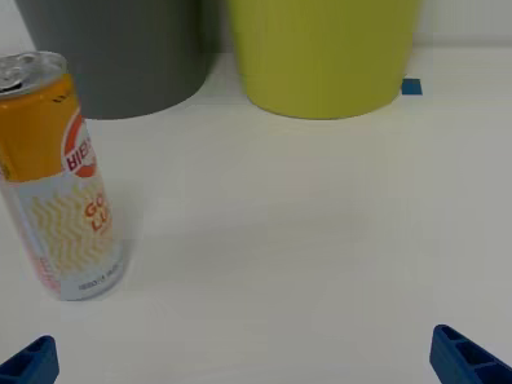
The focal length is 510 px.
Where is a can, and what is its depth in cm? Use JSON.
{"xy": [52, 175], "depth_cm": 24.5}
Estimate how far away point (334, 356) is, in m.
0.255
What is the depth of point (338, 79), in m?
0.424
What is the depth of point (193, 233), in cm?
34.1
